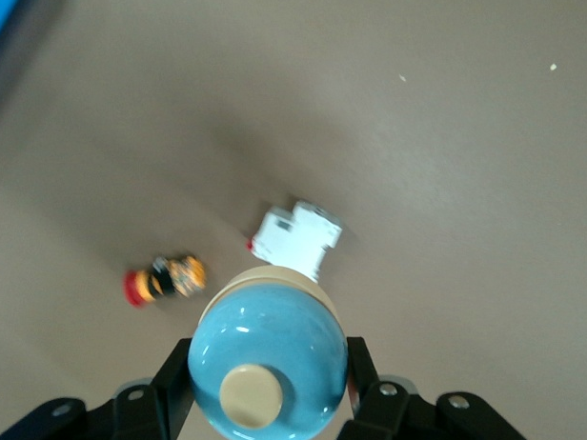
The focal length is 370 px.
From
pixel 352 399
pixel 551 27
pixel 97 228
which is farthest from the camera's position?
pixel 97 228

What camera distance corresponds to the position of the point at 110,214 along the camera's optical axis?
0.394 m

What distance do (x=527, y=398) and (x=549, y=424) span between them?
3.9 centimetres

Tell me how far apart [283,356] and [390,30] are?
0.309 m

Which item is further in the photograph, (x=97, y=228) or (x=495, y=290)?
(x=97, y=228)

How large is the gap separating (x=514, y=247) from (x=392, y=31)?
0.767 ft

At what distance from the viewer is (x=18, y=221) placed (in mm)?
408

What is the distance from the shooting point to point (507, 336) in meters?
0.376

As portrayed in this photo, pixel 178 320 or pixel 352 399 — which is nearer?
pixel 352 399

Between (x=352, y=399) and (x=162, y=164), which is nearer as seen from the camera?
(x=352, y=399)

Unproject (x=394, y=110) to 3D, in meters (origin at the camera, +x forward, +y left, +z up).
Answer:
(0.339, -0.094, 0.102)

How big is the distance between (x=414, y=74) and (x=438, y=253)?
17.2cm

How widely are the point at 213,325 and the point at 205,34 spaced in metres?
0.304

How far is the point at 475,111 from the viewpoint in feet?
1.089

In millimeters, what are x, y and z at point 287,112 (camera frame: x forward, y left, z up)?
(350, 6, 102)

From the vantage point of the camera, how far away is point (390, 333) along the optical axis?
389mm

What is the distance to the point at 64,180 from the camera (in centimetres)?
39.1

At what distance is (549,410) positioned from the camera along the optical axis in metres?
0.389

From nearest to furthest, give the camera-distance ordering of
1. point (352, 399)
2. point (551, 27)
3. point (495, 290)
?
point (352, 399), point (551, 27), point (495, 290)

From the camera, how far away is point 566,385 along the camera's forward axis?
0.381 m

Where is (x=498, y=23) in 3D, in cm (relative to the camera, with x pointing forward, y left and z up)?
(31.4, -17.7, 17.0)

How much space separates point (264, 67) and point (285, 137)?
0.067 metres

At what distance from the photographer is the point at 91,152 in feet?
1.248
